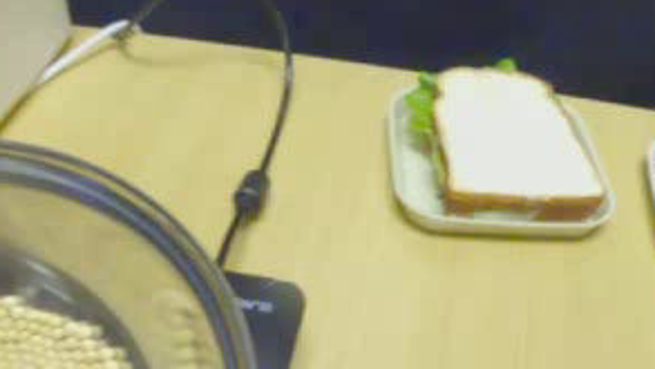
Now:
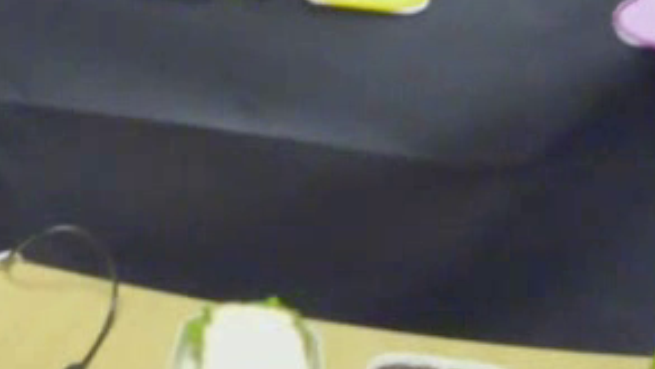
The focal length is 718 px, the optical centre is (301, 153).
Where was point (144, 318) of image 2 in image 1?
[331, 100]
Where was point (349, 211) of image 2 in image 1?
out of view
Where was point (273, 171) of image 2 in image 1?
out of view
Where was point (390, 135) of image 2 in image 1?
out of view
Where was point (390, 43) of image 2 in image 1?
out of view
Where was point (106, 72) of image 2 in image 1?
out of view
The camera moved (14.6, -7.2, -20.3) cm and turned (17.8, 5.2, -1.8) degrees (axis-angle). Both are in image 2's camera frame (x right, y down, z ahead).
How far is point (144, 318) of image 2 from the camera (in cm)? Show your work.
Match in image 1: (331, 100)
Lens distortion: too large to triangulate
Estimated depth ≈ 75.9 cm
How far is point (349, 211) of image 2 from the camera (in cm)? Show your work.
Match in image 1: out of view, so can't triangulate
Estimated depth ≈ 87.7 cm
